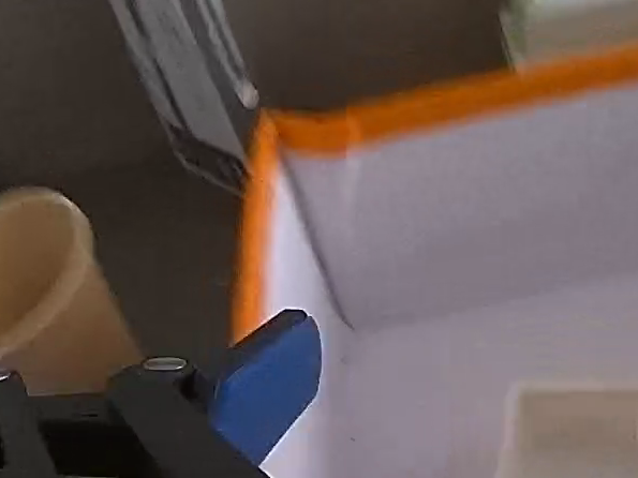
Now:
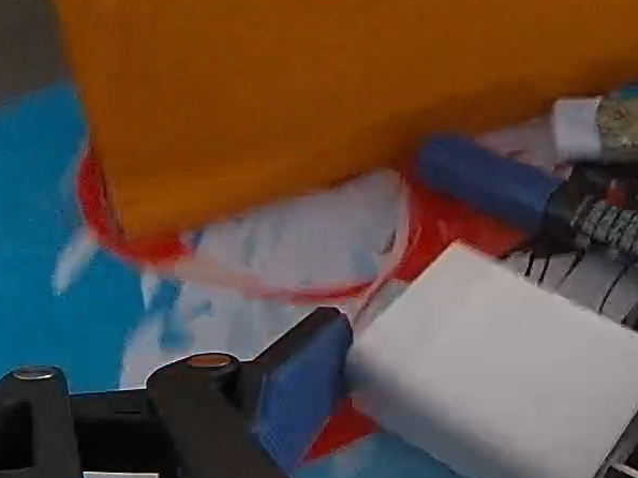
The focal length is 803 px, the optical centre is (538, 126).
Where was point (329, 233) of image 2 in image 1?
out of view
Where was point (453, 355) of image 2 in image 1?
out of view
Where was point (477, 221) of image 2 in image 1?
out of view
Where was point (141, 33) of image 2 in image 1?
out of view
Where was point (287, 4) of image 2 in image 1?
out of view
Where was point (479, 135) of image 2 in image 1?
out of view
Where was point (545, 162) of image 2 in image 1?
out of view
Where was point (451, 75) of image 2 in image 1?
out of view
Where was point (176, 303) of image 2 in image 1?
out of view
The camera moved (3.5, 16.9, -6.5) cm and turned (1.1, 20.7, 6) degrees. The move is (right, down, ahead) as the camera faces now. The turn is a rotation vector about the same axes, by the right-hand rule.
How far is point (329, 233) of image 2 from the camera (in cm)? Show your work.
Match in image 1: out of view, so can't triangulate
Depth by eye ≈ 19.6 cm
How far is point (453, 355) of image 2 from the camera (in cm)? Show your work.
Match in image 1: out of view, so can't triangulate
Depth by eye ≈ 13.3 cm
